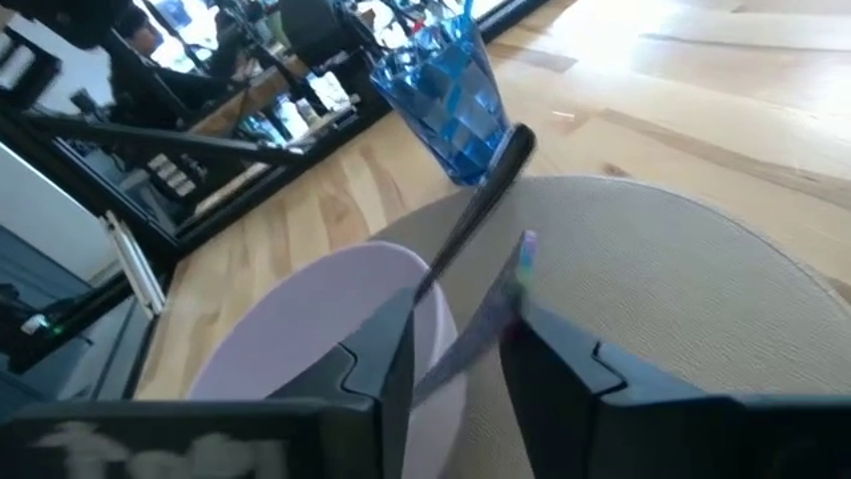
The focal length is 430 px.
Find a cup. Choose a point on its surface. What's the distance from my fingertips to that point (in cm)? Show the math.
Where the fingertips would meet: pixel (465, 309), depth ≈ 10.9 cm
Cup: pixel (432, 75), depth ≈ 29.5 cm
Ahead = object depth - fingertip depth = 29.5 - 10.9 = 18.6 cm
Right of the fingertips ≈ -0.4 cm
Down from the fingertips ≈ -12.8 cm
Total distance = sqrt(ahead^2 + right^2 + down^2) = sqrt(18.6^2 + (-0.4)^2 + (-12.8)^2) = 22.6 cm
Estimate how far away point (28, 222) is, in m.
3.08
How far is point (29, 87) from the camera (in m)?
0.20
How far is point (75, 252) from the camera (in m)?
3.28
